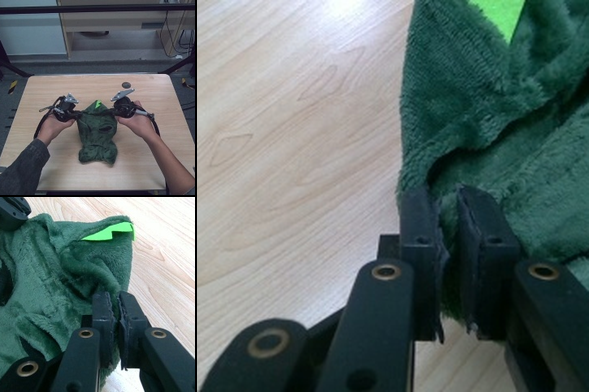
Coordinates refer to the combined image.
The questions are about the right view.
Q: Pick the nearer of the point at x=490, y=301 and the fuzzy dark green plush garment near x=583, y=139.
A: point at x=490, y=301
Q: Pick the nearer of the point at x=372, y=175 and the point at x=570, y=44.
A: point at x=570, y=44
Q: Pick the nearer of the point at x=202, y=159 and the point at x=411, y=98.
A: point at x=411, y=98
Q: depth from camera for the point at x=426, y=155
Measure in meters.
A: 0.098
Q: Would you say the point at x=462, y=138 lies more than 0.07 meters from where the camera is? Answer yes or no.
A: Yes.
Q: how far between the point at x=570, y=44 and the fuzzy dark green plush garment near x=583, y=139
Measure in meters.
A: 0.032
